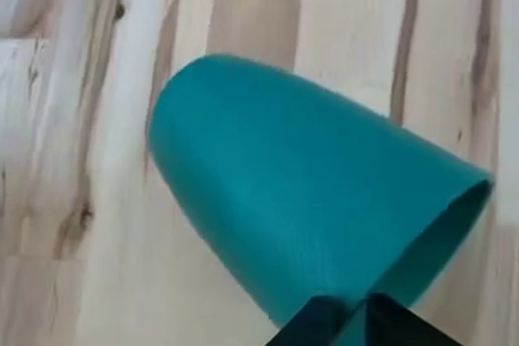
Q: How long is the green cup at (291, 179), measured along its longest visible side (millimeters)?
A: 112 millimeters
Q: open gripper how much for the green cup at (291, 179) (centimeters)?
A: 6.5 centimeters
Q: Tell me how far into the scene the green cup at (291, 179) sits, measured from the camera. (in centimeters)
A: 12.3 centimeters
